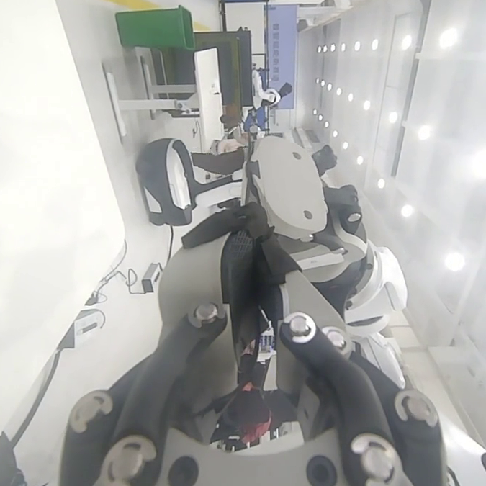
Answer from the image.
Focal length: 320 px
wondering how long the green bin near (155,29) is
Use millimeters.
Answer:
500 mm.
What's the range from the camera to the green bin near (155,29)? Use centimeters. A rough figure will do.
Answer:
216 cm.
